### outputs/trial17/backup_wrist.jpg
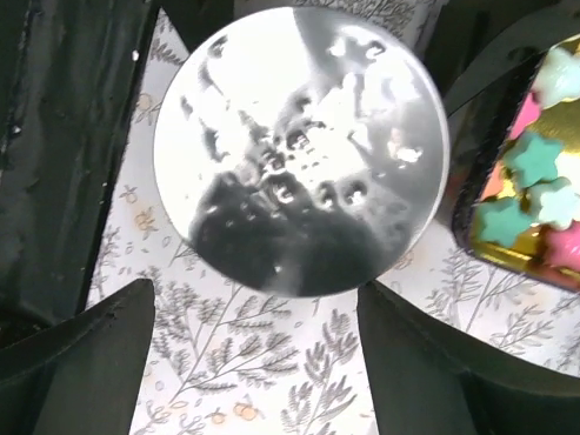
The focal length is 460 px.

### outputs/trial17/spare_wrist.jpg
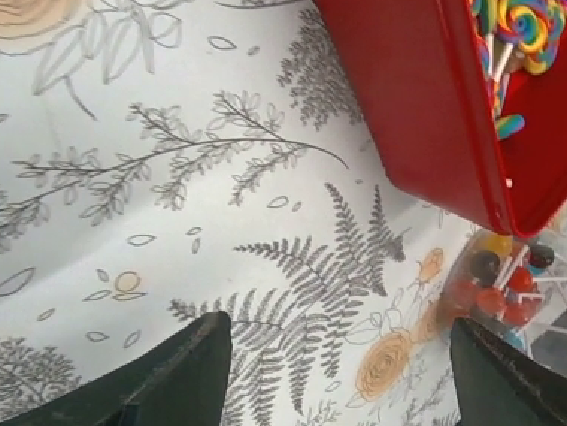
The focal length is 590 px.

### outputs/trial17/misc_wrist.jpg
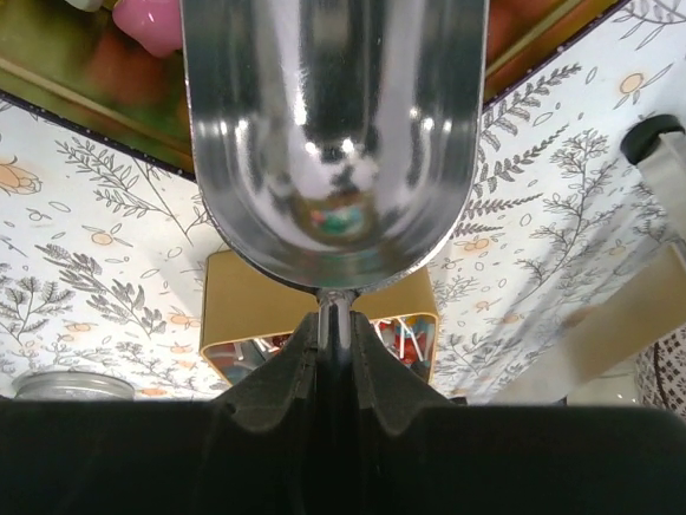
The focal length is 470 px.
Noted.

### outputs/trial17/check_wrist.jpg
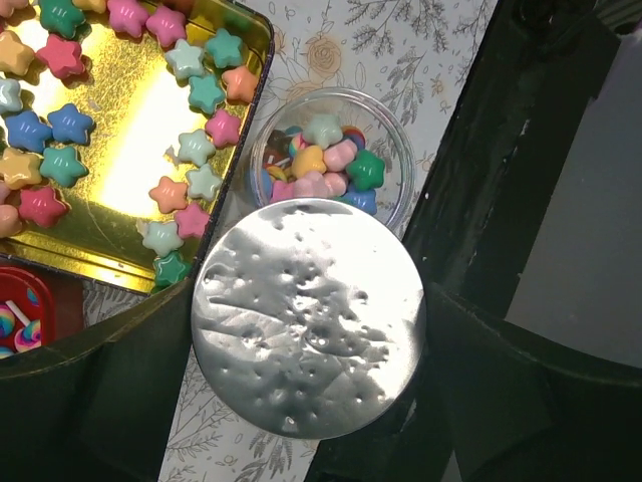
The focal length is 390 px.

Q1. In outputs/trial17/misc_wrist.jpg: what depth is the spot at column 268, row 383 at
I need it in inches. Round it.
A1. 3 in

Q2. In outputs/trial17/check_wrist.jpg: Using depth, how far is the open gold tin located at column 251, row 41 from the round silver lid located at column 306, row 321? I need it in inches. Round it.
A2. 8 in

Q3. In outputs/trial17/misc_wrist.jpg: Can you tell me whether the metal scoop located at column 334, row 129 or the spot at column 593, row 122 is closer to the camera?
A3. the metal scoop located at column 334, row 129

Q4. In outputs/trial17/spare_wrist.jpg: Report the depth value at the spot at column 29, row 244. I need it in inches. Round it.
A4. 6 in

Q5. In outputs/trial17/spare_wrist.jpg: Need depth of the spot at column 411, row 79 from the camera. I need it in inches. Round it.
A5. 7 in

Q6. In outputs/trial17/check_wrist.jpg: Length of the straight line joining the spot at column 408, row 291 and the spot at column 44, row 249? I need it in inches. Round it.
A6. 9 in

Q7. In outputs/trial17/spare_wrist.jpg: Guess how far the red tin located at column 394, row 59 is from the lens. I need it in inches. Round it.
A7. 7 in

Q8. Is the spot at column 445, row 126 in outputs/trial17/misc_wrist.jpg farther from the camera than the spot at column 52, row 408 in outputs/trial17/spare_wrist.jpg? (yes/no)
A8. yes

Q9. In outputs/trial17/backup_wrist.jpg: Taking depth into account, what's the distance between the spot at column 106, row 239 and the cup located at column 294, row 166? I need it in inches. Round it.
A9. 7 in

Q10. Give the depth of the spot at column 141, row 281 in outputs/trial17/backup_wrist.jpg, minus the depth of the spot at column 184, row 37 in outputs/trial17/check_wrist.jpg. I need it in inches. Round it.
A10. -4 in

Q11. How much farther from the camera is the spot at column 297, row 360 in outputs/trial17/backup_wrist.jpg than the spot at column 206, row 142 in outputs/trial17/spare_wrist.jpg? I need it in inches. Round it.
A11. 3 in

